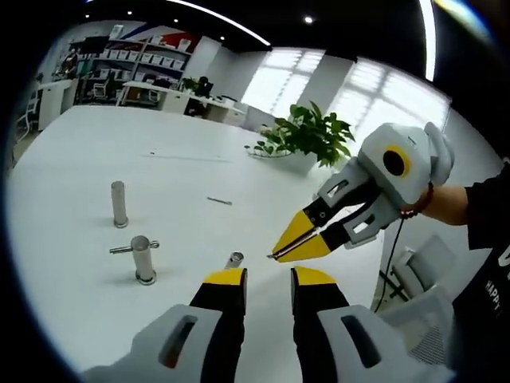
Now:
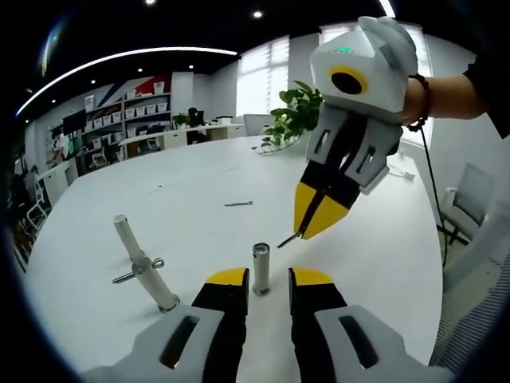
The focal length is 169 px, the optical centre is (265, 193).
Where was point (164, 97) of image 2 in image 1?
[184, 56]
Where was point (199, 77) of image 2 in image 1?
[224, 51]
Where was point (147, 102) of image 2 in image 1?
[166, 53]
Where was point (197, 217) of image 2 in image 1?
[181, 200]
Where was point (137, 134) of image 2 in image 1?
[144, 80]
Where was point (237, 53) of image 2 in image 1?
[270, 45]
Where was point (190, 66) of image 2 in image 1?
[222, 37]
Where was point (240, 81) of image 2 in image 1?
[259, 71]
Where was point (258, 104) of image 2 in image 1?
[265, 100]
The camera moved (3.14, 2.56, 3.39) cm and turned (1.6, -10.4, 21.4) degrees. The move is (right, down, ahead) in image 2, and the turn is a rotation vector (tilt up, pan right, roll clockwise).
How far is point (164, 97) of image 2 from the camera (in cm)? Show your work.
In image 1: (184, 56)
Lens distortion: too large to triangulate
Depth ~ 375.1 cm
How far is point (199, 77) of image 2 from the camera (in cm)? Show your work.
In image 1: (224, 51)
Lens distortion: too large to triangulate
Depth ~ 429.1 cm
